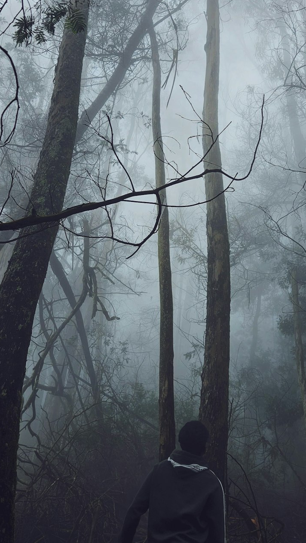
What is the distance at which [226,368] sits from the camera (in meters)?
5.39

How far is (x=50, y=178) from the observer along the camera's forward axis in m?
4.22

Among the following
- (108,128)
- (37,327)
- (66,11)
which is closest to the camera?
(66,11)

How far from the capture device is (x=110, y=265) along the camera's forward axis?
13648 millimetres

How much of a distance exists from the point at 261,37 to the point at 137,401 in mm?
20942

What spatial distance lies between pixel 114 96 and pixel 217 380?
8322 mm

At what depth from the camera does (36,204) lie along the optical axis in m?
4.05

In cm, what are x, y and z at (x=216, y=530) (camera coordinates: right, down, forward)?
(42, 169, 267)

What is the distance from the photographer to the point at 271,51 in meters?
18.9

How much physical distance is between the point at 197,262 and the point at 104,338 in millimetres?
5859

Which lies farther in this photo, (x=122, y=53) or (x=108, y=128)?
(x=108, y=128)

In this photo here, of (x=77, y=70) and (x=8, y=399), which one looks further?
(x=77, y=70)

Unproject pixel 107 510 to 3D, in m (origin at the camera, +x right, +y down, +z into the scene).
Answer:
(-0.65, 3.43, 5.97)

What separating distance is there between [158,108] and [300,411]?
920 cm

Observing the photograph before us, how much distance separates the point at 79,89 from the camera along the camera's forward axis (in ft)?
15.4

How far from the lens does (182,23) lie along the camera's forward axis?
11374 millimetres

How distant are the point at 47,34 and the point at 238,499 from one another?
11569 millimetres

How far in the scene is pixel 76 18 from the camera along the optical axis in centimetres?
251

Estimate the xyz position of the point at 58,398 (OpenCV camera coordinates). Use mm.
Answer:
(-3200, 4278, 13817)

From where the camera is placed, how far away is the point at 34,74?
46.2 feet

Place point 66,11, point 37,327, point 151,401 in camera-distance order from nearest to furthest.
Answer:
point 66,11 < point 151,401 < point 37,327

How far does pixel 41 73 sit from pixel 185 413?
44.3 feet

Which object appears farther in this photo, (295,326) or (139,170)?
(139,170)
